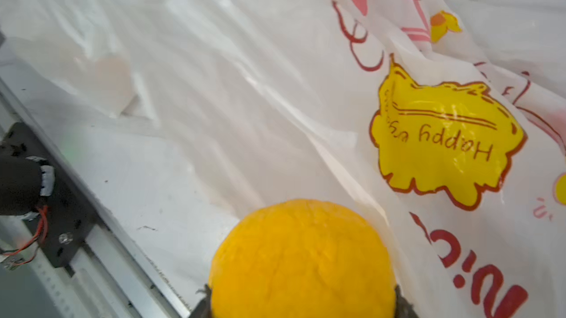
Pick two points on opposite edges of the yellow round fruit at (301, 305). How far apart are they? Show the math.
Physical span ≈ 5.1 cm
Edge pixels: (211, 305), (394, 305)
Apparent span = 394 − 211 = 183 px
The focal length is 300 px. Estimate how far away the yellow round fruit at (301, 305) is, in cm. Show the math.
Depth = focal length × physical span ÷ apparent span = 300 × 5.1 ÷ 183 = 8.4 cm
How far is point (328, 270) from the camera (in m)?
0.083
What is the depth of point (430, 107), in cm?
15.1
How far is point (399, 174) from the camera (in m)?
0.154
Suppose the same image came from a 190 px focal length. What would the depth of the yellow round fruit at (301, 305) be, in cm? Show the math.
Depth = focal length × physical span ÷ apparent span = 190 × 5.1 ÷ 183 = 5.3 cm
